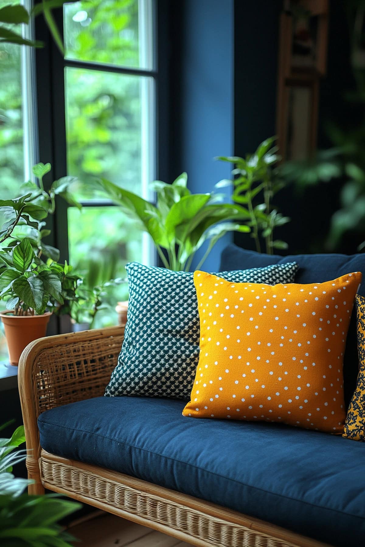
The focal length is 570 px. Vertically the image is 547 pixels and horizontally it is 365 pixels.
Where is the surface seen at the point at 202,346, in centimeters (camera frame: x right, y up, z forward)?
(6, -20, 156)

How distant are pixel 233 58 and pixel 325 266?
3.56ft

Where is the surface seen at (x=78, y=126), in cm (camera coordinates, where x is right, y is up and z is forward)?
(-41, 58, 223)

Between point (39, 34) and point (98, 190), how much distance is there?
0.59 metres

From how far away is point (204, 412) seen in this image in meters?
1.47

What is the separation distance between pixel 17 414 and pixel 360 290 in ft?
4.03

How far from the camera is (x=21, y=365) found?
62.5 inches

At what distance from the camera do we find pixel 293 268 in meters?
1.73

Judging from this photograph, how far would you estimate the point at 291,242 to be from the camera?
2.68 m

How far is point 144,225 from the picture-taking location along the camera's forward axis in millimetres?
2062

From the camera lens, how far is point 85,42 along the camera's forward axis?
2.23m

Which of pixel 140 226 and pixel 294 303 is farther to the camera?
pixel 140 226

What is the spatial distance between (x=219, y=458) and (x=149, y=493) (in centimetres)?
25

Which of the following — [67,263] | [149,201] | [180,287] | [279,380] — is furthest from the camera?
[149,201]

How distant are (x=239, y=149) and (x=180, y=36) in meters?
0.59

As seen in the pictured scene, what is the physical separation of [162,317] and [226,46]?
4.20ft

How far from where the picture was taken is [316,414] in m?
1.40

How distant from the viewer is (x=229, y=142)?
237 cm

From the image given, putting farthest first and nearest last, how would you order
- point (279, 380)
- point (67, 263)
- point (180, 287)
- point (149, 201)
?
point (149, 201) → point (67, 263) → point (180, 287) → point (279, 380)

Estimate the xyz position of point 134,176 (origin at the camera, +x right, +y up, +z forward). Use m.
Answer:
(-0.21, 0.43, 2.49)

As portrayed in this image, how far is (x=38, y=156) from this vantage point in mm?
2100

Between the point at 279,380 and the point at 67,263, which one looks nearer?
the point at 279,380

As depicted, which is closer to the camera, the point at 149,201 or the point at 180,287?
the point at 180,287
